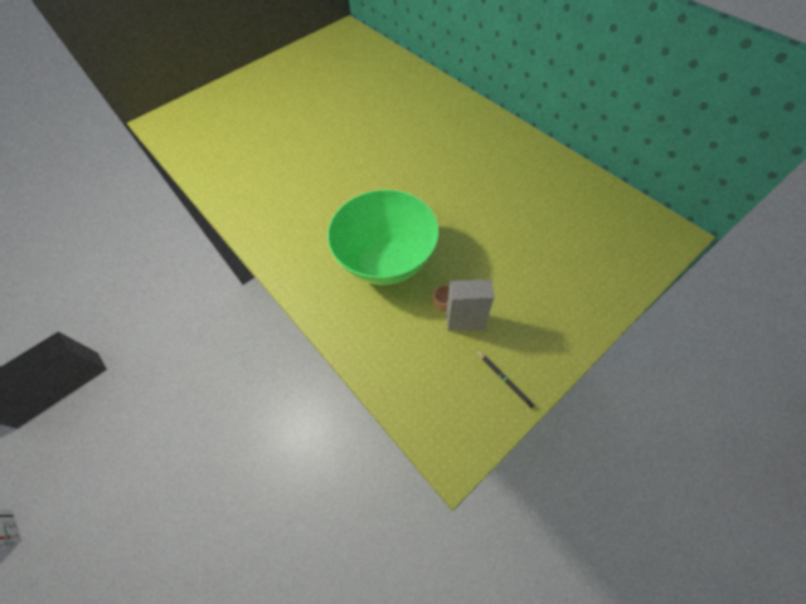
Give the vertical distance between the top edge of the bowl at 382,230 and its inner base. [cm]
roughly 9.5 centimetres

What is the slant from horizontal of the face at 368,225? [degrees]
roughly 60 deg

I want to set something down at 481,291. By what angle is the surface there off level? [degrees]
roughly 2 deg

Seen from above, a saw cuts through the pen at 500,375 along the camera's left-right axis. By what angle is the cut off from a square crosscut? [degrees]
roughly 35 deg

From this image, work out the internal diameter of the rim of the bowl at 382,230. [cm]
roughly 19.5 centimetres

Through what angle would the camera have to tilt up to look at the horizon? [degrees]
roughly 61 deg

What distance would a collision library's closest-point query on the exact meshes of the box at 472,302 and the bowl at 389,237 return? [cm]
roughly 6.6 centimetres

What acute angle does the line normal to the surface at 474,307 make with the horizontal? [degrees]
roughly 0 deg

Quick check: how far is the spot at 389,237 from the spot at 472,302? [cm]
roughly 27.1 centimetres

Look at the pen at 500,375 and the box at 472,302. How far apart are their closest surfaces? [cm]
roughly 4.3 centimetres

